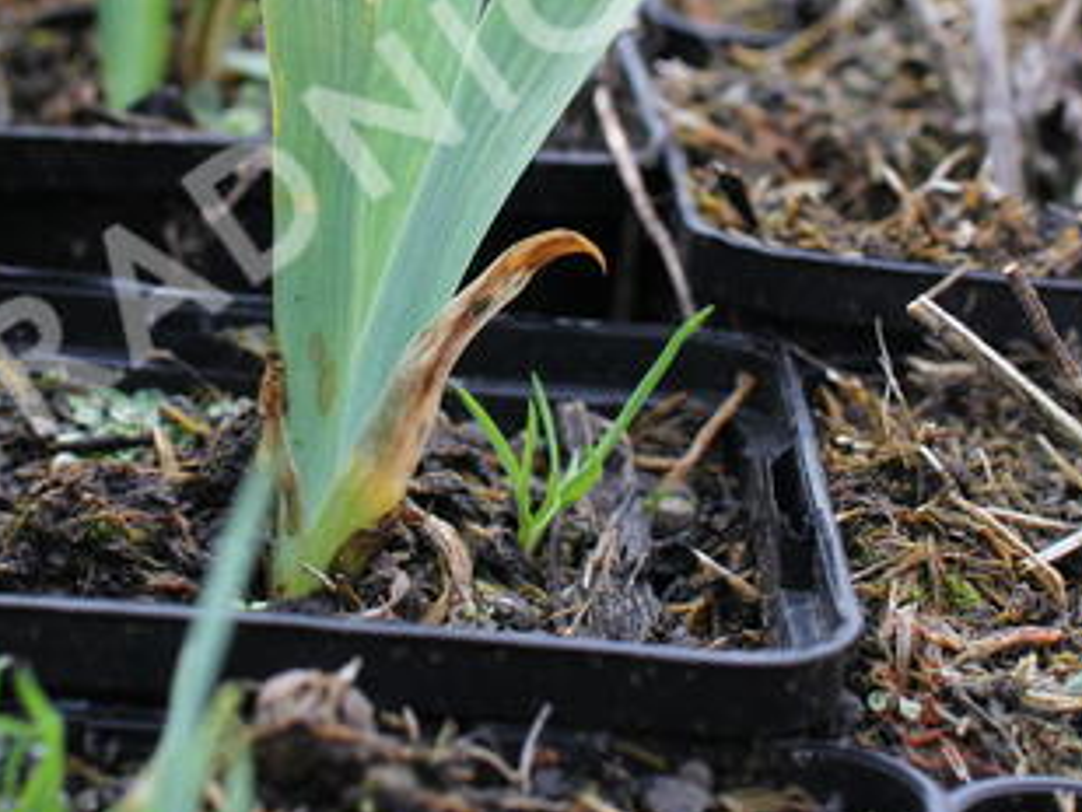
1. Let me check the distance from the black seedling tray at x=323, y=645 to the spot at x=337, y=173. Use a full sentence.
The real-world distance between the black seedling tray at x=323, y=645 and the spot at x=337, y=173 is approximately 3.6 cm.
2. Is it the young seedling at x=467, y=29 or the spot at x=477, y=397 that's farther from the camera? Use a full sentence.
Checking the young seedling at x=467, y=29 against the spot at x=477, y=397, the farther from the camera turns out to be the spot at x=477, y=397.
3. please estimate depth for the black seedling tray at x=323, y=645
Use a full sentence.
Measured from the camera, the black seedling tray at x=323, y=645 is 26.7 cm away.
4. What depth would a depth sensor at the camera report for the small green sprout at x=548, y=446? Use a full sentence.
Seen from the camera, the small green sprout at x=548, y=446 lies at a depth of 30.2 cm.
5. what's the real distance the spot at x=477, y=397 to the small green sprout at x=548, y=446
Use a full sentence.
In the real scene, the spot at x=477, y=397 and the small green sprout at x=548, y=446 are separated by 1.6 cm, point to point.
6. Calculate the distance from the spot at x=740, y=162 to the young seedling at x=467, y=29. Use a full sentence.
The Euclidean distance from the spot at x=740, y=162 to the young seedling at x=467, y=29 measures 8.4 cm.
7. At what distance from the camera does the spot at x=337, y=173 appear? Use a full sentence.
The depth of the spot at x=337, y=173 is 27.3 cm.
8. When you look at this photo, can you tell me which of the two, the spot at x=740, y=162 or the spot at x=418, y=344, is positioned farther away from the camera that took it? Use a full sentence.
Of the spot at x=740, y=162 and the spot at x=418, y=344, the one with the larger depth is the spot at x=740, y=162.
